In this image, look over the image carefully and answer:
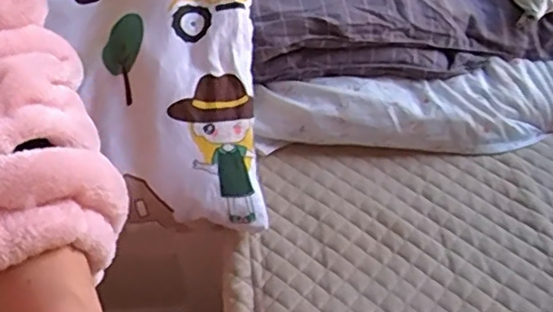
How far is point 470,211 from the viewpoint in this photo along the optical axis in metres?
0.795

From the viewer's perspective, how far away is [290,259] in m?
0.750

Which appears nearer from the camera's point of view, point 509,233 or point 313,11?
point 509,233

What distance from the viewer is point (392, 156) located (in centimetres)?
84.0

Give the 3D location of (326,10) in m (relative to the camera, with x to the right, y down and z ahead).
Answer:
(0.067, -0.197, 0.849)

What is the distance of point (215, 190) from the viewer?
2.390 feet

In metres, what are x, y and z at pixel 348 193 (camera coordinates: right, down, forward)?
(0.091, 0.047, 0.806)

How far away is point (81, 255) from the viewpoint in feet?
0.831

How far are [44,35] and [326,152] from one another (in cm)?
59.4

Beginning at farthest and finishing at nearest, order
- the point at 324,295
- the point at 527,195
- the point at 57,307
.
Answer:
the point at 527,195 → the point at 324,295 → the point at 57,307

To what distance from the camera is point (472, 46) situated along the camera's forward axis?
870 millimetres

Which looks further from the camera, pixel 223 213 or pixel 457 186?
pixel 457 186

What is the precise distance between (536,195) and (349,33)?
313mm

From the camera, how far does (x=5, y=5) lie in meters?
0.261

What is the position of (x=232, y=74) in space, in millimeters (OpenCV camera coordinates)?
(-54, -102, 777)

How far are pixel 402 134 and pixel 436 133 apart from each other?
0.146 ft

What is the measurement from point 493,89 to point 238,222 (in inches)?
15.38

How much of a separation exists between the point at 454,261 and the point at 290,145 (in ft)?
0.818

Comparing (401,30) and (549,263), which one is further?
(401,30)

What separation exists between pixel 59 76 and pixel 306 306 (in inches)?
19.63

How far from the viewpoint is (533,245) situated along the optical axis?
29.85 inches

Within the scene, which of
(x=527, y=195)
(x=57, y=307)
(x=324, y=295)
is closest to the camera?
(x=57, y=307)

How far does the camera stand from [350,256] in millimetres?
750
